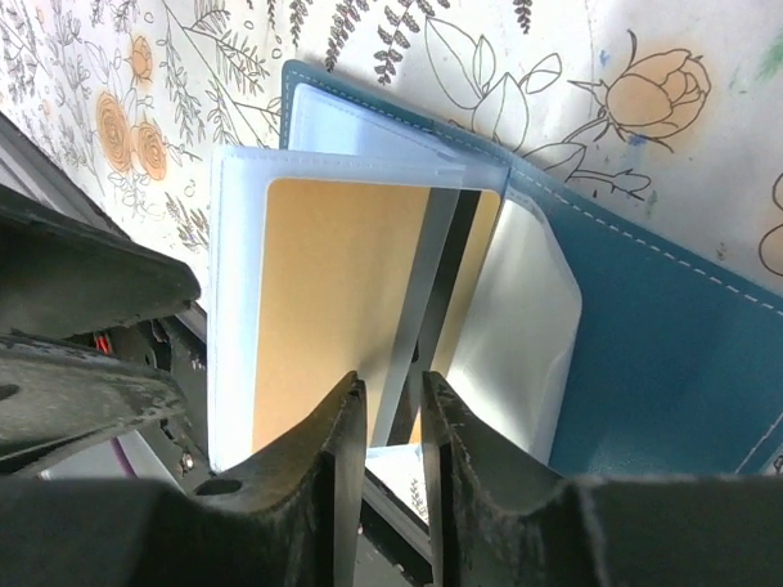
Input: How far does the TCP still need to travel forward to reach the level of the tan-gold credit card?
Output: 14 mm
Input: Does the tan-gold credit card appear on the left or right relative to the tool tip?
Output: left
Input: lateral delta fingertips to the card holder @ (706, 363)
Output: right: 65 mm
